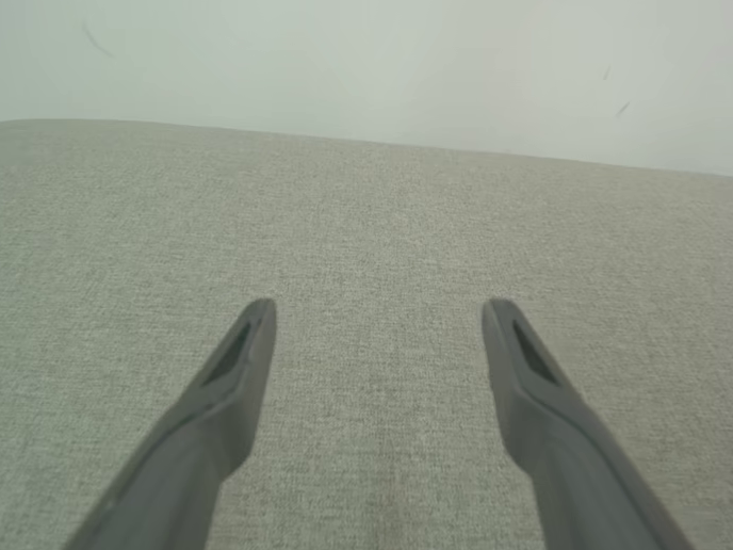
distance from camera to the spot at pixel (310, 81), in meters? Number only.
0.537
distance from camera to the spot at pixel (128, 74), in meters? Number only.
0.527
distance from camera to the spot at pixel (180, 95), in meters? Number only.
0.541
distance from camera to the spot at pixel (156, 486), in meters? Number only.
0.067
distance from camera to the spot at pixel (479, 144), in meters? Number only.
0.582
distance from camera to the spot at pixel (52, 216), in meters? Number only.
0.274
